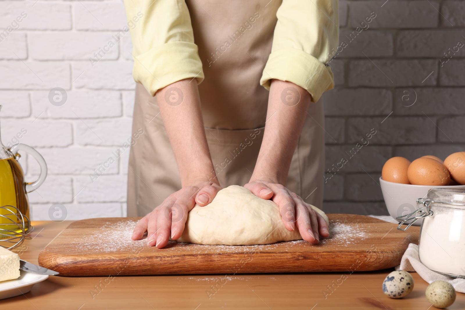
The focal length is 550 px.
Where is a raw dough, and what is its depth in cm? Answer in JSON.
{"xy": [238, 221], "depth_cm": 72.4}
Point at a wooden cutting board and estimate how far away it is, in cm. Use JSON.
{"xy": [197, 258], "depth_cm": 65.5}
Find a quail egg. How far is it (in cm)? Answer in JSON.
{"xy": [398, 284], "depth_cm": 57.9}
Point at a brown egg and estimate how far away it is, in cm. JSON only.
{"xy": [428, 173], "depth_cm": 78.4}
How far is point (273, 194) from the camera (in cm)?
76.6
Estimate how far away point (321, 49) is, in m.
0.879
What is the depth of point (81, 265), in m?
0.653
